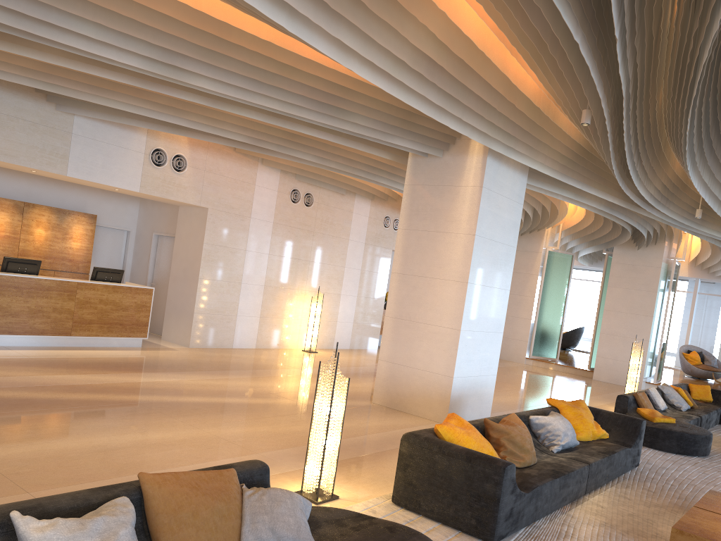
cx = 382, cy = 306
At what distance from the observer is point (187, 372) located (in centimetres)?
914

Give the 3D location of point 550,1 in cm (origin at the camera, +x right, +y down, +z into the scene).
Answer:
(111, -201, 412)

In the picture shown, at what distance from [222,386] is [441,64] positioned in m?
5.10

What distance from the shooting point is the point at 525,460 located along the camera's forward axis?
212 inches

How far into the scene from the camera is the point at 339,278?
14584 mm

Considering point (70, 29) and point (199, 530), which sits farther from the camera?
point (70, 29)

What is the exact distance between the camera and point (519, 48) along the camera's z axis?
558 centimetres

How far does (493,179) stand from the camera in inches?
324

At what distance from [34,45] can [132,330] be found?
5184mm

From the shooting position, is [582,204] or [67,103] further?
[582,204]

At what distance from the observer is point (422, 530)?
4426 mm

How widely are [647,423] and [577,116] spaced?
4.56 m

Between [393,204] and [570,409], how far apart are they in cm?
971

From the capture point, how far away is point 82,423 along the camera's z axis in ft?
19.1

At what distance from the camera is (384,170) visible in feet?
36.4

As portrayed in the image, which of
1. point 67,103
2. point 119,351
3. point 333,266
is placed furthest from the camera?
point 333,266

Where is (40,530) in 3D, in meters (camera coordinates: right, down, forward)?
(-1.29, 0.85, 2.36)

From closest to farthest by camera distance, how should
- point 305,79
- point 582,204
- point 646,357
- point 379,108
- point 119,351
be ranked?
point 305,79
point 379,108
point 119,351
point 582,204
point 646,357

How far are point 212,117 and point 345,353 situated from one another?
22.0 feet

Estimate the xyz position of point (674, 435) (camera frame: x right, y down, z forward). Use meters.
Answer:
(3.92, 1.73, 8.35)

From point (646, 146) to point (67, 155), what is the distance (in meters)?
8.08

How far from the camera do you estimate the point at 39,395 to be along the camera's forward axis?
6607 millimetres

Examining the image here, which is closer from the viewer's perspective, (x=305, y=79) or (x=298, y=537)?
(x=298, y=537)
